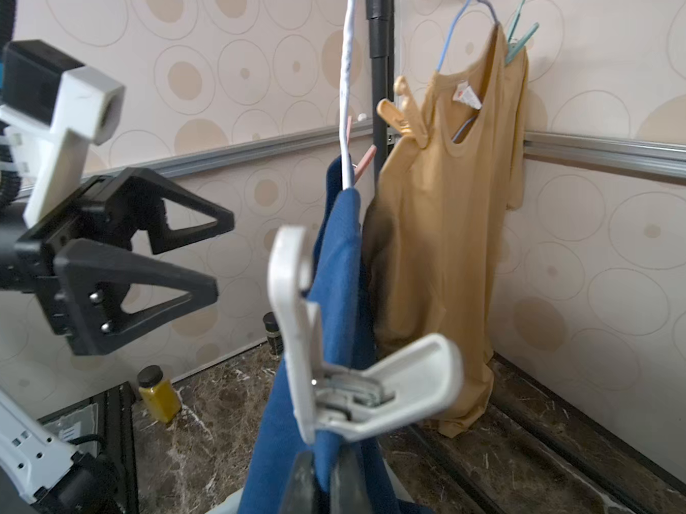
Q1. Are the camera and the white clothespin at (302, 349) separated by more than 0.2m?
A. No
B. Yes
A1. A

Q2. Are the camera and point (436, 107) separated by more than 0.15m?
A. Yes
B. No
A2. A

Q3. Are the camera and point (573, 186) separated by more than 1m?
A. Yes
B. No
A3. B

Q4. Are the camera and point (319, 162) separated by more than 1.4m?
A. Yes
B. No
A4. B

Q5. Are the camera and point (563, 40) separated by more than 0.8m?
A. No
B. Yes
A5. A

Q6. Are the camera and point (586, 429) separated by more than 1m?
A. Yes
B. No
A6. B

